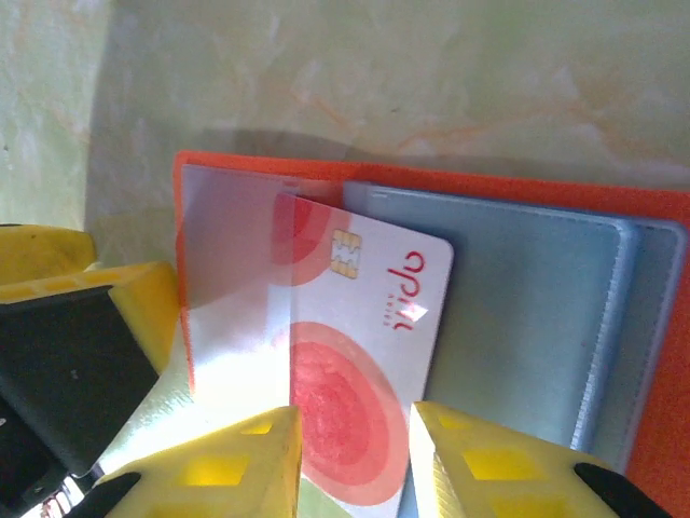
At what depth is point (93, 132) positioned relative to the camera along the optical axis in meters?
0.194

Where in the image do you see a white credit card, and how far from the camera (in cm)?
(361,346), 11.6 cm

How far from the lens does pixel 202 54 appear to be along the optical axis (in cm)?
14.0

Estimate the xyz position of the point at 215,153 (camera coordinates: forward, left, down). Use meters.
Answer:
(0.145, 0.046, -0.037)

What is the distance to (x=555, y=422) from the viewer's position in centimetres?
8.8

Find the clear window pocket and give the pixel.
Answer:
(232, 281)

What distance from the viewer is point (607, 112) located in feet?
0.257

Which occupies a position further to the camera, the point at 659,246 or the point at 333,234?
the point at 333,234

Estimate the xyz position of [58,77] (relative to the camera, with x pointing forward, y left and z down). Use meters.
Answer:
(0.204, 0.142, -0.090)

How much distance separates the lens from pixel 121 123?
7.02 inches

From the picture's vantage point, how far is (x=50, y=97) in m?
0.213

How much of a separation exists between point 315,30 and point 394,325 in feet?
0.267

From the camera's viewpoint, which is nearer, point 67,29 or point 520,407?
point 520,407

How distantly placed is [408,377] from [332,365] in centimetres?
2.5

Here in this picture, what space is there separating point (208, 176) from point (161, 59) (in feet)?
0.164

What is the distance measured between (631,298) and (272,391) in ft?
0.365

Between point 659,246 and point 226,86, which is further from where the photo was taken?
point 226,86

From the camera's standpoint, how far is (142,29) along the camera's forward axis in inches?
6.18

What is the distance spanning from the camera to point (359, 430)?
123mm
